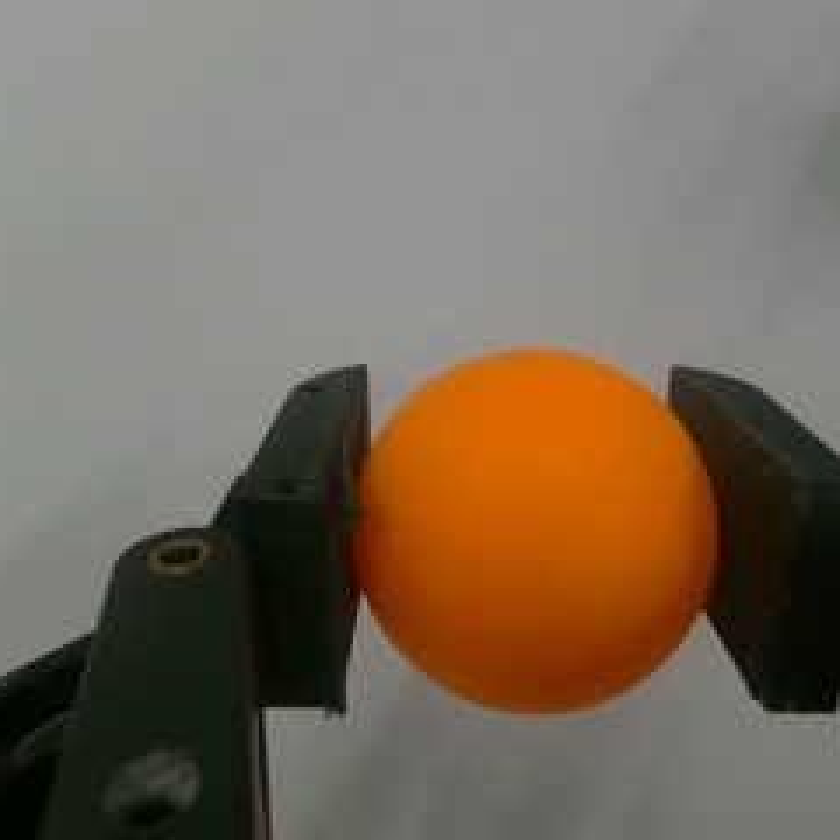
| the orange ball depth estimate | 8.0 centimeters |
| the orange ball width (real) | 4.1 centimeters |
